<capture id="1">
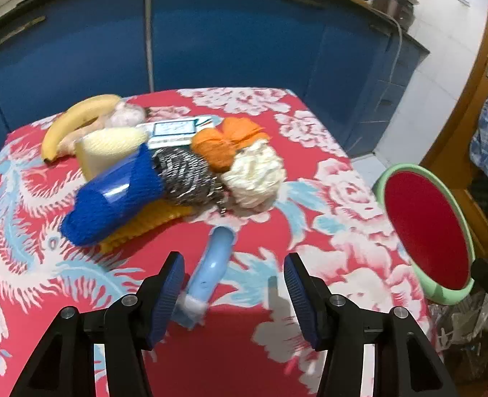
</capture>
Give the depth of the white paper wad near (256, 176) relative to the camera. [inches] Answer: Its depth is about 6.5 inches.
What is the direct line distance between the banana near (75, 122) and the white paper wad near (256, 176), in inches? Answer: I get 10.2 inches.
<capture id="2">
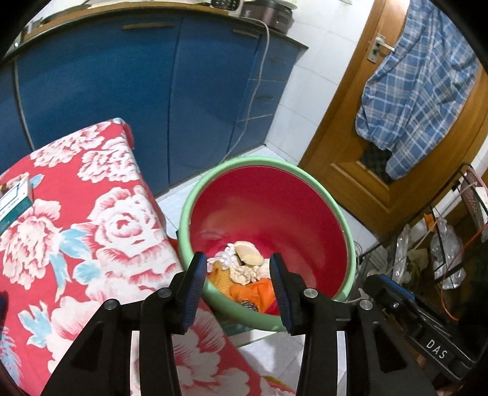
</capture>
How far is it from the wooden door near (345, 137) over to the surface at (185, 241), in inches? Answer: I get 39.7 inches.
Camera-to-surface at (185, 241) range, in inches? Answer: 7.6 inches.
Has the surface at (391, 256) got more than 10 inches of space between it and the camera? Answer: Yes
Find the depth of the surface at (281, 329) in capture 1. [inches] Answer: Its depth is about 5.4 inches.
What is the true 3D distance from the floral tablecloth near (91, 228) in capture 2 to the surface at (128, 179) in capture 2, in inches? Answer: 3.0 inches or so.
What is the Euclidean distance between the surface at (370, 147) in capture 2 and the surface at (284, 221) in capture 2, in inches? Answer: Close to 32.6 inches.
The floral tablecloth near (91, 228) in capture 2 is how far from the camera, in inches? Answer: Its depth is about 5.8 inches.
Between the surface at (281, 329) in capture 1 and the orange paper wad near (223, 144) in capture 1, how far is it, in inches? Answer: 6.3 inches or so.
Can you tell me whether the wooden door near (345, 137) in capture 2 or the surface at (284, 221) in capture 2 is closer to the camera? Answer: The surface at (284, 221) in capture 2 is the nearer one.
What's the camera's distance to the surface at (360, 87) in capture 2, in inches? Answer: The camera is 25.2 inches from the surface at (360, 87) in capture 2.
